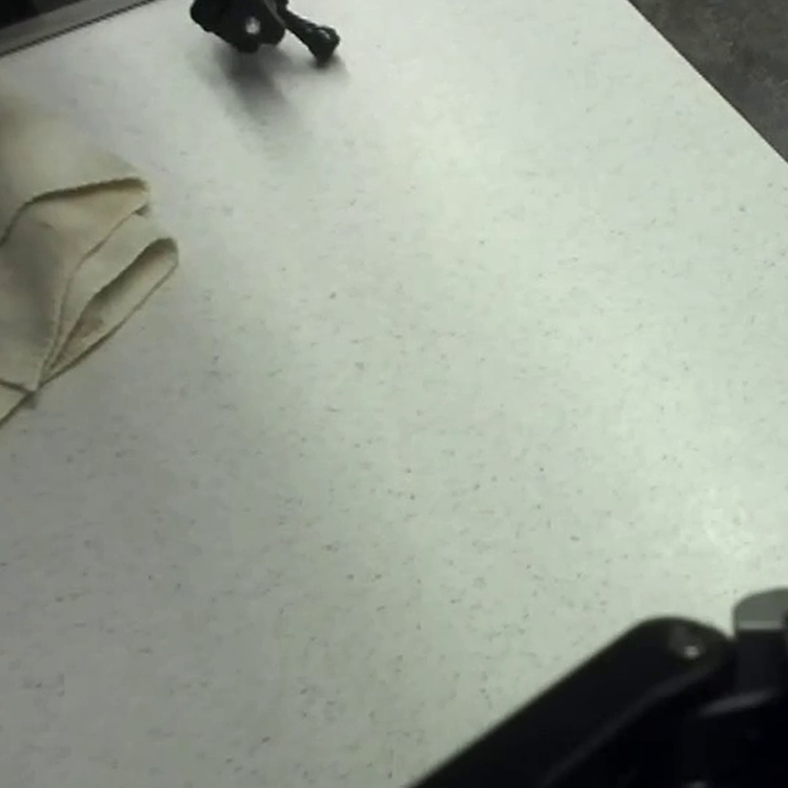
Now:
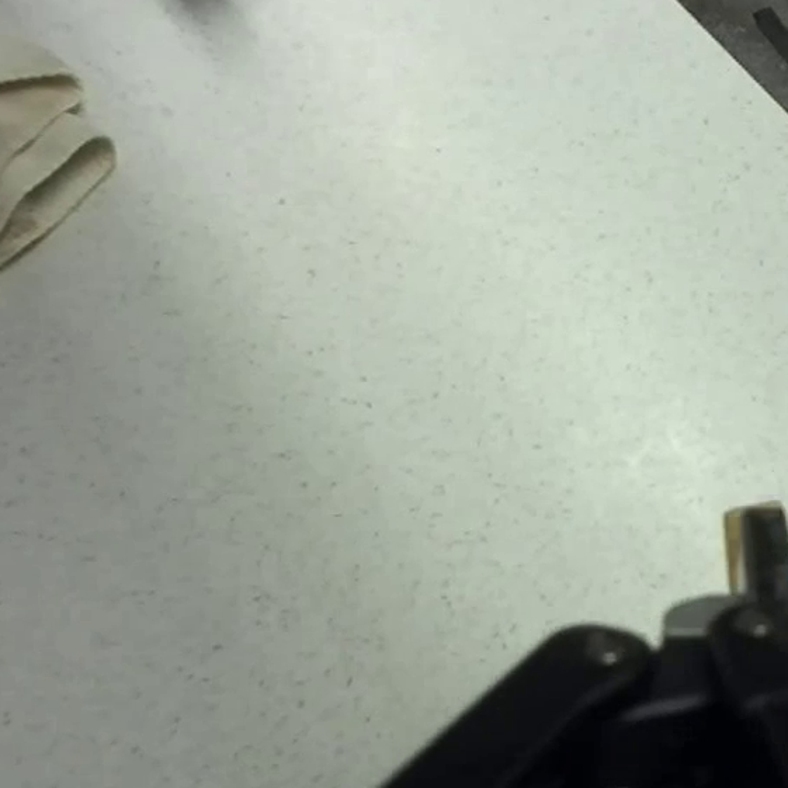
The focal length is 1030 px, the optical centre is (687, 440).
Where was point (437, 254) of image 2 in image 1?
[480, 346]
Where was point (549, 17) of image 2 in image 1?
[591, 109]
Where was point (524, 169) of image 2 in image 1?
[565, 260]
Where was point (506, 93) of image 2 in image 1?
[548, 185]
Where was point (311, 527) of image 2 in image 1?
[356, 619]
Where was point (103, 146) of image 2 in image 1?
[167, 246]
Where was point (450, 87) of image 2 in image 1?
[495, 181]
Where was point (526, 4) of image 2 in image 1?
[568, 97]
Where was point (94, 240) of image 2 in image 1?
[157, 337]
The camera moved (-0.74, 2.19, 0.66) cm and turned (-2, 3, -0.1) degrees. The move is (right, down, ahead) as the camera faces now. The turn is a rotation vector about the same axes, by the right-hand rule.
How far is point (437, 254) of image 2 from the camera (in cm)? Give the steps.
Same point in image 1: (480, 346)
Lens distortion: small
Without the rotation = (480, 346) rotated by (2, -3, 0.1) degrees = (423, 308)
Parallax in y = 308 - 254 = 54 px
Pixels from centre = 308 - 440 = -132 px
Depth = (focal length × move down - pixels from centre × move ahead) / parallax = (1030 × 2.19 - (-132) × 0.66) / 54 = (2255.7 - (-87.12)) / 54 = 2342.82 / 54 = 43.4 cm
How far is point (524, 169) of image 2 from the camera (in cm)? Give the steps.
Same point in image 1: (565, 260)
Lens distortion: small
Without the rotation = (565, 260) rotated by (2, -3, 0.1) degrees = (509, 221)
Parallax in y = 221 - 169 = 52 px
Pixels from centre = 221 - 440 = -219 px
Depth = (focal length × move down - pixels from centre × move ahead) / parallax = (1030 × 2.19 - (-219) × 0.66) / 52 = (2255.7 - (-144.54)) / 52 = 2400.24 / 52 = 46.2 cm
